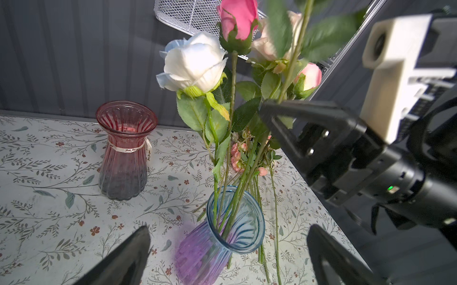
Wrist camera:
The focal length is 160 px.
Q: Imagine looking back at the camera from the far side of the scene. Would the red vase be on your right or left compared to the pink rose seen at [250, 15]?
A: right
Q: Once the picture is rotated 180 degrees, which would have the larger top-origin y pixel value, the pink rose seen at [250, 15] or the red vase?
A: the pink rose
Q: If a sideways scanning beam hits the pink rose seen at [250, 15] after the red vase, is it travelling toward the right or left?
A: right
